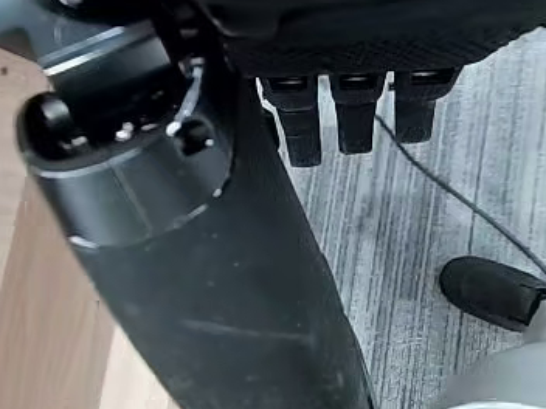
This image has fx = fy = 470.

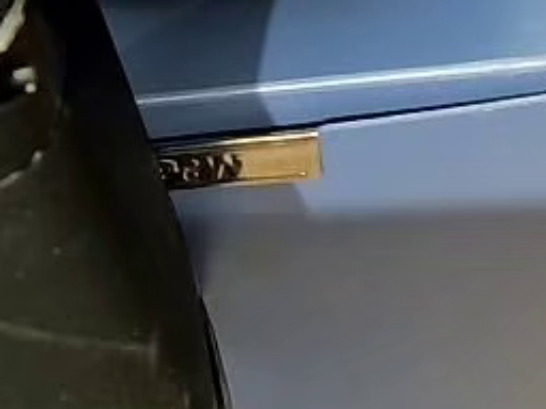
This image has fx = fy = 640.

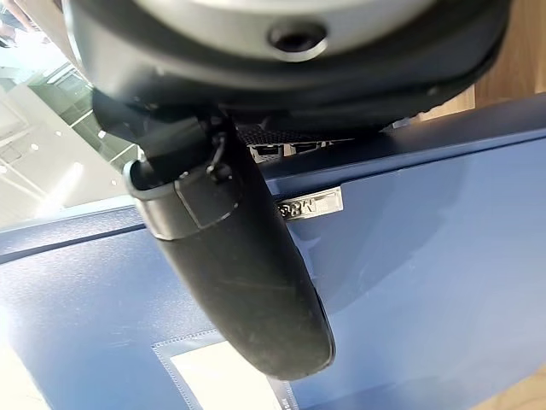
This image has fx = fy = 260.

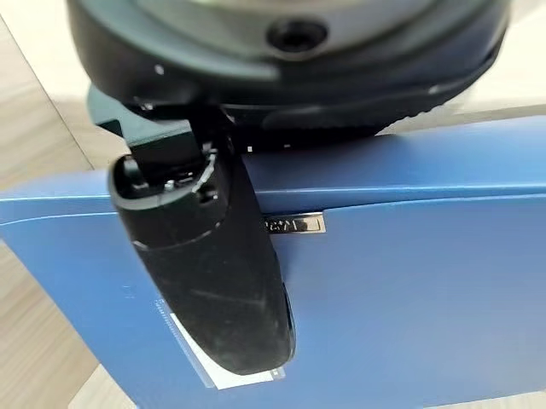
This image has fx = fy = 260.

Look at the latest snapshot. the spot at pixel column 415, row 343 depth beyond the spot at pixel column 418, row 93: 71 millimetres
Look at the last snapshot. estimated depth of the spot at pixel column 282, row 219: 86 millimetres
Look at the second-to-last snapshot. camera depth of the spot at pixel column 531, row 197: 111 millimetres
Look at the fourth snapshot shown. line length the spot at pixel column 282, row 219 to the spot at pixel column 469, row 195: 60 millimetres
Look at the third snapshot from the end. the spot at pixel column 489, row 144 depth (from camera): 103 millimetres
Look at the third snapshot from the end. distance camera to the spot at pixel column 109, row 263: 69 millimetres
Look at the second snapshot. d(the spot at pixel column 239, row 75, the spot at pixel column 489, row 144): 41 millimetres
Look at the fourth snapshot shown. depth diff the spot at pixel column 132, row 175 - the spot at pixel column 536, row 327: -55 millimetres
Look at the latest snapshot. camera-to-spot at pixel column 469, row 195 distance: 81 millimetres
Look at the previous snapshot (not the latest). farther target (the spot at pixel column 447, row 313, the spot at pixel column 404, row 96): the spot at pixel column 447, row 313
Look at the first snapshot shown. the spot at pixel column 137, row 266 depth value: 76 millimetres
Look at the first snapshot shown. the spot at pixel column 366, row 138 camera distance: 139 millimetres
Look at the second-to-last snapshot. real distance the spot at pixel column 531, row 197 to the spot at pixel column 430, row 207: 48 millimetres
